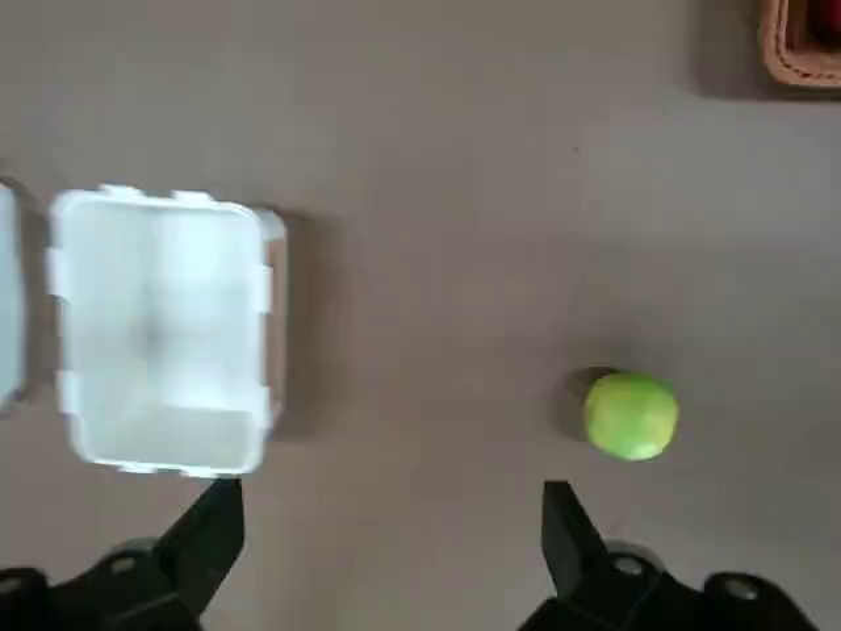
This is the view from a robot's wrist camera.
Q: Do you know how wide the green apple is?
A: 8.3 cm
